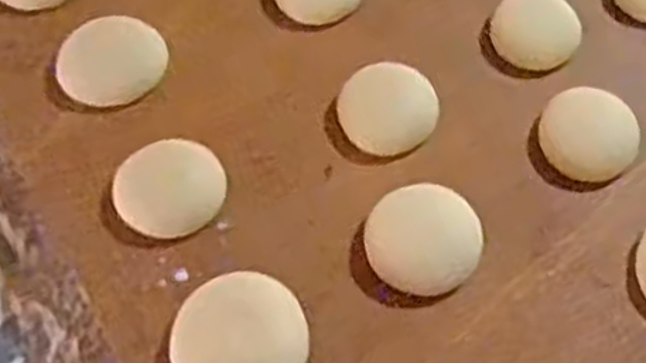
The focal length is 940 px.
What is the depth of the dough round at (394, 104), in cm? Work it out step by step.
Endpoints: (335, 110), (440, 110)
Actual size ~ 5.9 cm
Size in the image = 440 - 335 = 105 px
Distance from the camera = focal length * actual size / size in the image = 940 * 5.9 / 105 = 52.8 cm
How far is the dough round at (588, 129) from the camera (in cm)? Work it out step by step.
Endpoints: (536, 135), (640, 135)
Actual size ~ 5.9 cm
Size in the image = 640 - 536 = 104 px
Distance from the camera = focal length * actual size / size in the image = 940 * 5.9 / 104 = 53.3 cm
